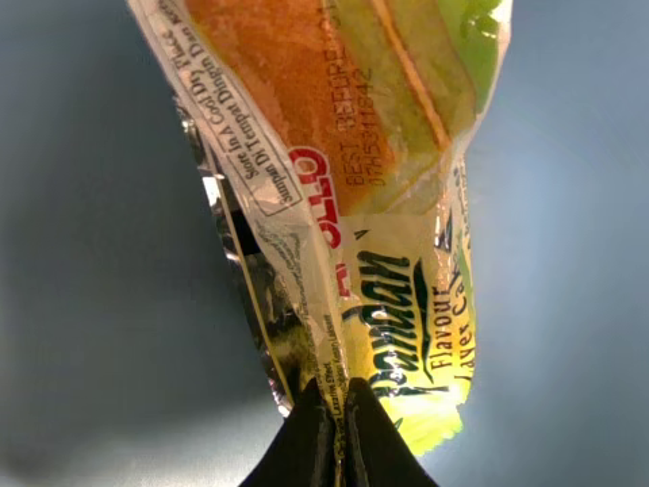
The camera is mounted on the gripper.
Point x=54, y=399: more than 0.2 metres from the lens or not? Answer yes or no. No.
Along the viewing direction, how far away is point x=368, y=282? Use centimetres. Looks like 9.1 centimetres.
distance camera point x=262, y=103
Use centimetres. 7.8 centimetres from the camera.
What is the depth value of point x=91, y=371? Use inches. Maybe 3.5 inches.
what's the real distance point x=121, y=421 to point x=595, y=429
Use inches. Approximately 6.0 inches.
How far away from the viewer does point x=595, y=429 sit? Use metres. Close to 0.151 metres.
